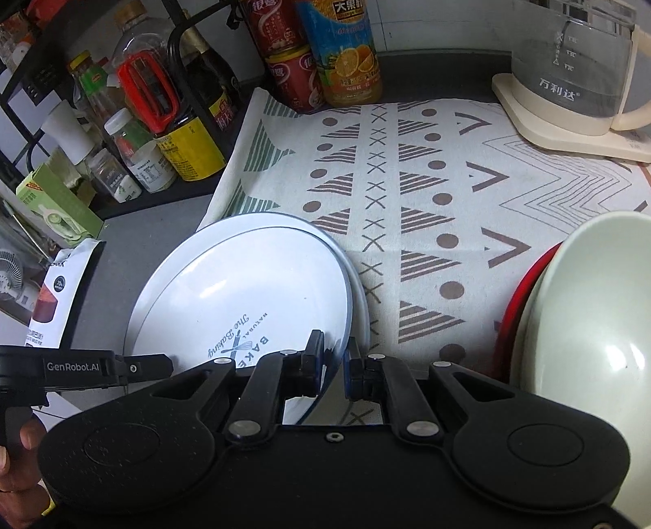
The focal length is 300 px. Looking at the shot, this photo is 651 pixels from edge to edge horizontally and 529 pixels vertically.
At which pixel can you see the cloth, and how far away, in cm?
[428, 183], 27.0 cm

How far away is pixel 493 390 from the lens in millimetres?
69

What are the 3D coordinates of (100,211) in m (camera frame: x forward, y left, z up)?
(0.397, 0.398, 0.099)

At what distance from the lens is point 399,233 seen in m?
0.250

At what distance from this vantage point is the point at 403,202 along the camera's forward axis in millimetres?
266

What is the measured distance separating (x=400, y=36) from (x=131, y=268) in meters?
0.487

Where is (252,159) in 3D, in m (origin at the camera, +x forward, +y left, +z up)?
(0.317, 0.092, 0.124)

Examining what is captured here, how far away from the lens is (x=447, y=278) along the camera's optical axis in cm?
21.8

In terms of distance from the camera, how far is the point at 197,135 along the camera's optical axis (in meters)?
0.278

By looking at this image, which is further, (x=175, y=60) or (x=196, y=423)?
(x=175, y=60)

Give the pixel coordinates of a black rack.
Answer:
(40, 61)

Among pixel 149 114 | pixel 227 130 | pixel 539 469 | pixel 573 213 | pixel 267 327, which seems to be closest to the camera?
pixel 539 469

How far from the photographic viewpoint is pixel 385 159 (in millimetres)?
299

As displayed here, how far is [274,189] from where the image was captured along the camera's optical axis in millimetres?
316

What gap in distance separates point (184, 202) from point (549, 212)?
0.419 metres

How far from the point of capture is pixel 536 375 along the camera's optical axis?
8.2 cm

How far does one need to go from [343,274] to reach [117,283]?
1.083 feet

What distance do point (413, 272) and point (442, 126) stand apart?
192 mm

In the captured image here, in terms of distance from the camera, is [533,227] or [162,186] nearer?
[533,227]
